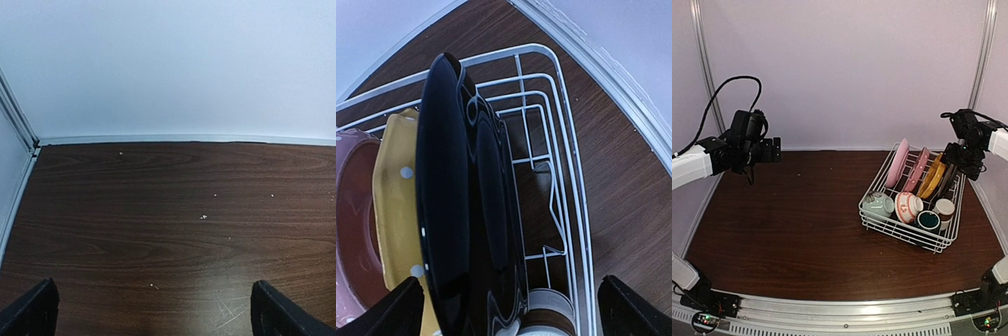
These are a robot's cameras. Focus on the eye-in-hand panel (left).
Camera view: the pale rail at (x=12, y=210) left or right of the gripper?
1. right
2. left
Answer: 2. left
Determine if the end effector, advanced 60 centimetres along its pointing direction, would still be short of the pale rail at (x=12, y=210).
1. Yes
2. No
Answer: 2. No
